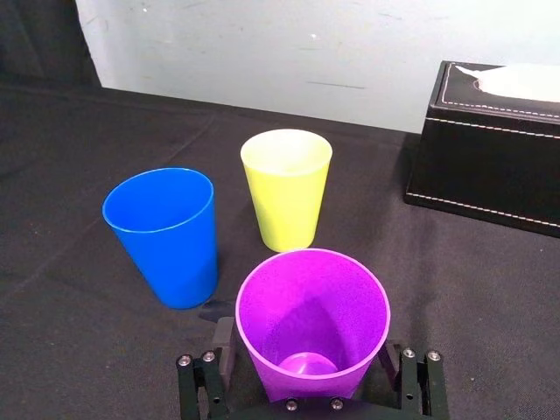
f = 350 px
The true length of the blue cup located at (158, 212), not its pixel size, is 91 mm.
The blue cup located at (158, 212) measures 56 mm across.
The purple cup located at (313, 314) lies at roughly 183 mm from the camera.
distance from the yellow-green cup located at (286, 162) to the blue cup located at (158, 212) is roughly 105 mm
